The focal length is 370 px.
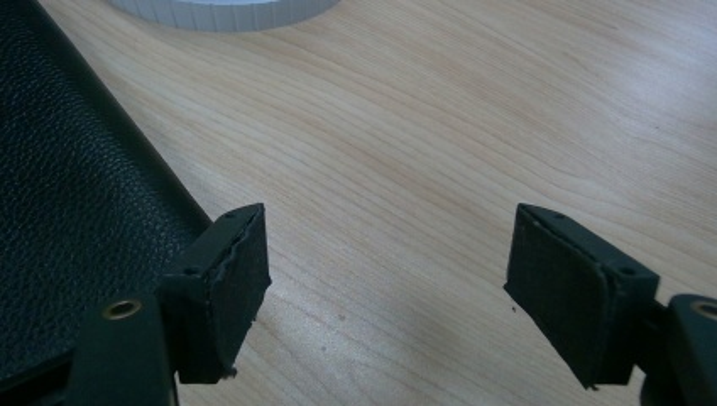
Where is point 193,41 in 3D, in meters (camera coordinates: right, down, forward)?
(-0.084, -0.083, 0.187)

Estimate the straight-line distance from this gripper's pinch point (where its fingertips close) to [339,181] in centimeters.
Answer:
4.7

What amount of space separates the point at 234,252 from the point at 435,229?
0.303ft

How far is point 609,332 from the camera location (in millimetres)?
66

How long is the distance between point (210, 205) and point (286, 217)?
29mm

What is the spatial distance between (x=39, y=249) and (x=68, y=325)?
0.03 metres

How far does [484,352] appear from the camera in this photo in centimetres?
12.5

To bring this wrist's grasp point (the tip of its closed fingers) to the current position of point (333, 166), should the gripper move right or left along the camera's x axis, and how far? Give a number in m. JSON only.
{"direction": "left", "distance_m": 0.019}

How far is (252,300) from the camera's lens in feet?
0.28

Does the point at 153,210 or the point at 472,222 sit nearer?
the point at 153,210

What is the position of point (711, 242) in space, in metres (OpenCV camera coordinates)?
(0.157, 0.018, 0.163)

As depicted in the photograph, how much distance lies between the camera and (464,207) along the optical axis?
155mm

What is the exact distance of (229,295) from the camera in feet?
0.24

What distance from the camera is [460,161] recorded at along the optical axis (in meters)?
0.17

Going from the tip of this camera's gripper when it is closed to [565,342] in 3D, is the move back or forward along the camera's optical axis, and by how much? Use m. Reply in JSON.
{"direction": "back", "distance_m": 0.035}

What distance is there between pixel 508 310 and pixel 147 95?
0.577ft

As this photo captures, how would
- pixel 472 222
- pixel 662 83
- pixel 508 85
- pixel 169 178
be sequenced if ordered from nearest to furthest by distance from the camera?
pixel 169 178 < pixel 472 222 < pixel 508 85 < pixel 662 83

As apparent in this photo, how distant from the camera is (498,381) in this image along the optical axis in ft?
0.40

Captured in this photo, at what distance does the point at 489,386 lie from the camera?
12.0 cm

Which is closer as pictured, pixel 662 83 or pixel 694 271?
pixel 694 271

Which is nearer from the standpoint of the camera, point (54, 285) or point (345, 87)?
point (54, 285)

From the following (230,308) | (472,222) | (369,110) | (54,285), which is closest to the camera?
(230,308)

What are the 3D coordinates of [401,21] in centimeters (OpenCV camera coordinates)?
(2.6, -10.9, 22.1)

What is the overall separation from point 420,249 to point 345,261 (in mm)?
29

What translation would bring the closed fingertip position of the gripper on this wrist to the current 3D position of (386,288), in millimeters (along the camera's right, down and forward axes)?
(1, 24, 20)

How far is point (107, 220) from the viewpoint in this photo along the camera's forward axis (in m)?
0.11

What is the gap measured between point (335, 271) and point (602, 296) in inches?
3.37
